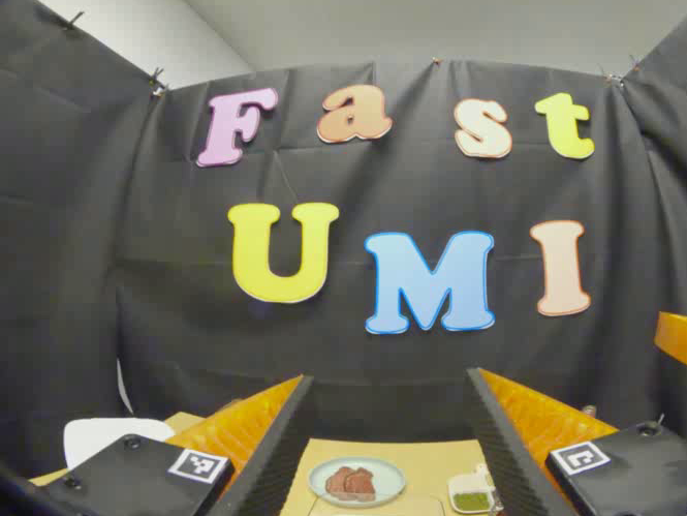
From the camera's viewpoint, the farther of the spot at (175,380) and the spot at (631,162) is the spot at (175,380).
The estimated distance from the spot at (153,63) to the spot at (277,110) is 56 inches.
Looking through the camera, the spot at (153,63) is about 62 inches away.
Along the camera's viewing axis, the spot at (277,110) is 42 inches out.
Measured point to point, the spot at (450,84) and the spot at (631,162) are 26 inches apart.
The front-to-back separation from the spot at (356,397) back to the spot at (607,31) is 12 inches.
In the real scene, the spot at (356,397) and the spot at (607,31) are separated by 118 inches, point to point.
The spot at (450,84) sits 37 inches from the camera.
